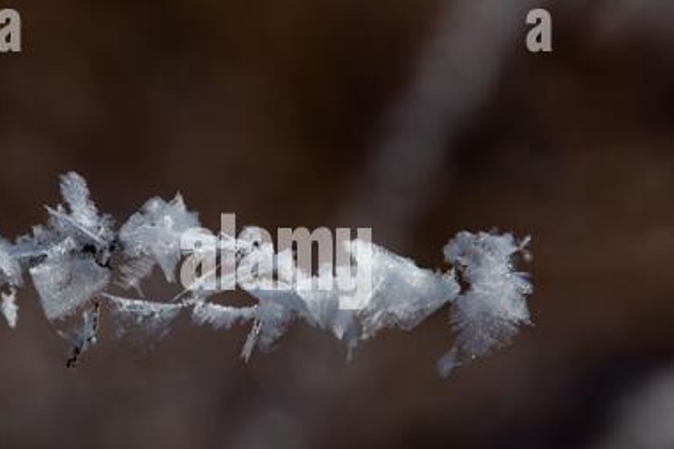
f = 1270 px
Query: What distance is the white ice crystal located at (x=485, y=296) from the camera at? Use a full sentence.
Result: Relative to the camera, the white ice crystal located at (x=485, y=296) sits at a depth of 101 millimetres.
